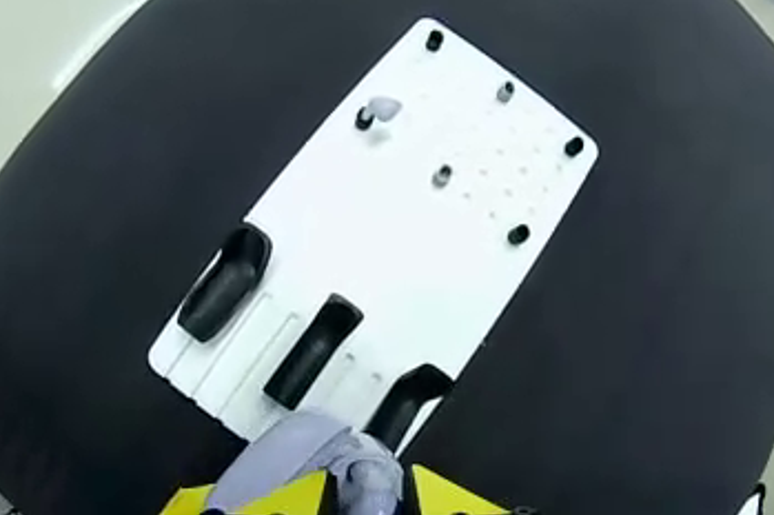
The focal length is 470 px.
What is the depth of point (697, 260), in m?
0.31
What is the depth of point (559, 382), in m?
0.29
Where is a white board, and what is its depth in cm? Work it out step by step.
Pixel: (360, 220)
Endpoints: (278, 181), (485, 337)
Size in the image = √((485 − 278)² + (337 − 181)²) = 259 px
Real size ≈ 15.7 cm
Distance = focal length × real size / size in the image = 470 × 15.7 / 259 = 28.5 cm
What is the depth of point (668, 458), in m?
0.30
